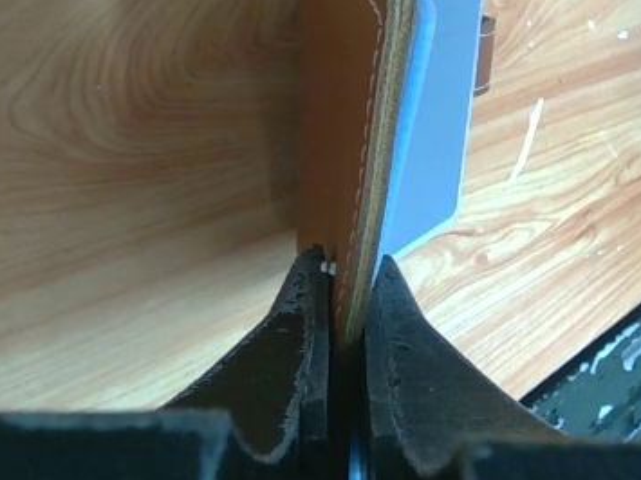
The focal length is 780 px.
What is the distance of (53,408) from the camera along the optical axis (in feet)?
0.62

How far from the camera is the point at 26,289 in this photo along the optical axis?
0.17m

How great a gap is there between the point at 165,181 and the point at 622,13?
0.21m

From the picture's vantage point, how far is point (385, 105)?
0.10 meters

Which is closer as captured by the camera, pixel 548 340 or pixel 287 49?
pixel 287 49

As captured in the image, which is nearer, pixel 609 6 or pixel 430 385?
pixel 430 385

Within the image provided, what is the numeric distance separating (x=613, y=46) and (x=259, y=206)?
176mm

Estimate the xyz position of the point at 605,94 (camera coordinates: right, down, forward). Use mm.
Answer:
(115, -59, 306)

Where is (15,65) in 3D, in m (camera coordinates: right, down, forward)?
(-0.060, -0.035, 0.155)

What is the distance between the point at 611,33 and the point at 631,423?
0.21 metres

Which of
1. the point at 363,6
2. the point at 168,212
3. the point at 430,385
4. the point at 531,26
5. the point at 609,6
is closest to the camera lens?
the point at 430,385

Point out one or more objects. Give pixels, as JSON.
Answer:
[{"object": "holder", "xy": [351, 98]}]

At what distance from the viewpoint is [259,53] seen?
7.55 inches

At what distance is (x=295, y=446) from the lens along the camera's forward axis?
0.220 feet

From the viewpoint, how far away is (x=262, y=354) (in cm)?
9.7

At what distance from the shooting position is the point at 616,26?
0.979ft

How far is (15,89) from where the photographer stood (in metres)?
0.16

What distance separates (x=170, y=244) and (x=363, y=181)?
9.8 cm
